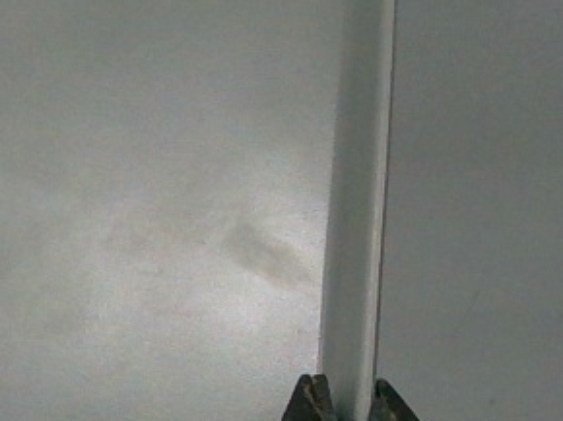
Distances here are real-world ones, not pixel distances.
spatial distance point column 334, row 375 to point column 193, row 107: 5.2 cm
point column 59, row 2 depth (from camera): 14.2 cm
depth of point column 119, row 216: 12.2 cm
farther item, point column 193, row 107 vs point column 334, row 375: point column 193, row 107
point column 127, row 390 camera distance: 11.1 cm
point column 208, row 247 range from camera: 11.6 cm
